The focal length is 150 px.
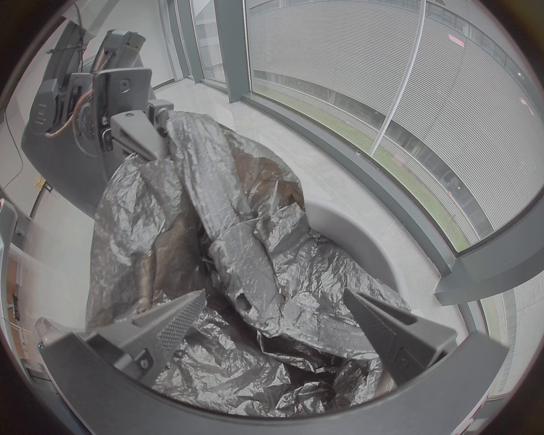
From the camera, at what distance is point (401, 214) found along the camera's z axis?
1.165ft

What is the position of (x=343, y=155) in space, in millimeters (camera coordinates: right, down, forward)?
(249, -219, 452)

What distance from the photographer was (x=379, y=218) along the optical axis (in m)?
0.38

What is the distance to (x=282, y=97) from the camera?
62.8 cm

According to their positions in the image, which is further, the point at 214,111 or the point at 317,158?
the point at 214,111

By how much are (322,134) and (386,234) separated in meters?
0.43

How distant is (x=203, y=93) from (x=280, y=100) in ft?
3.17

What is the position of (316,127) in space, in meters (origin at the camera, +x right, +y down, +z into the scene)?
(0.186, -0.379, 0.535)

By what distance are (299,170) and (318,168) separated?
0.07 m

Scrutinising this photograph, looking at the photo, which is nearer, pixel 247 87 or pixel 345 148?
pixel 345 148

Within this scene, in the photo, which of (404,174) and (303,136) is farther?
(303,136)

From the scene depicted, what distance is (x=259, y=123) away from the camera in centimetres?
64.6

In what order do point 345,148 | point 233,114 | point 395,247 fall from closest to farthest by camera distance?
point 395,247, point 345,148, point 233,114

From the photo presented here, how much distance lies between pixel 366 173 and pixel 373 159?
0.08 metres

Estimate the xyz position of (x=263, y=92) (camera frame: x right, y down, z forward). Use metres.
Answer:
(-0.049, -0.772, 0.722)

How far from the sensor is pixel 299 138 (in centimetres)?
56.5

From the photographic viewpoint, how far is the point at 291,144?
0.55 metres

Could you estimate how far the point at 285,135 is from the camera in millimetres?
577

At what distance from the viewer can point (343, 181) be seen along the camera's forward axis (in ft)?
1.46

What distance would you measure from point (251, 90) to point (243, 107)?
0.18 meters

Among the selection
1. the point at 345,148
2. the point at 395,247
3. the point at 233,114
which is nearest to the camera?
the point at 395,247

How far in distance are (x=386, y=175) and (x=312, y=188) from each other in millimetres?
267

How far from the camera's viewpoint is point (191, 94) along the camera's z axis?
1092 millimetres
